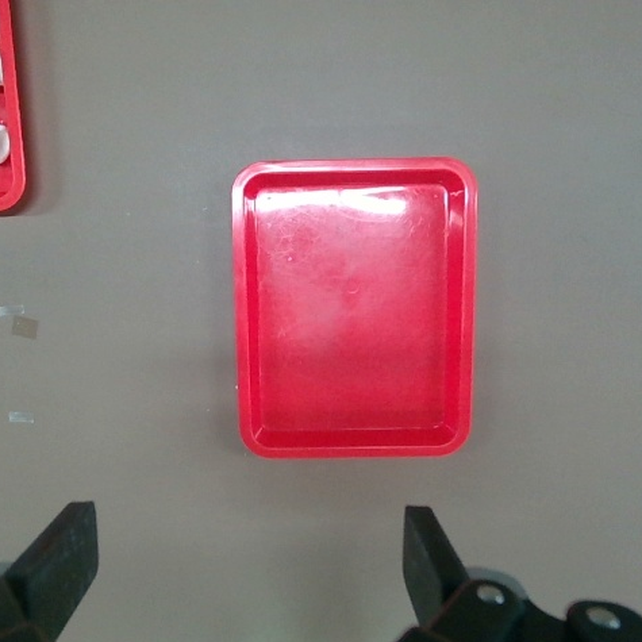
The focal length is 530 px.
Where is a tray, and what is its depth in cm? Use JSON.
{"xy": [354, 262], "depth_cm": 59.7}
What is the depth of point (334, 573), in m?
0.655
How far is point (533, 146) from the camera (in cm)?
57.5
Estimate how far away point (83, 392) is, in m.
0.630
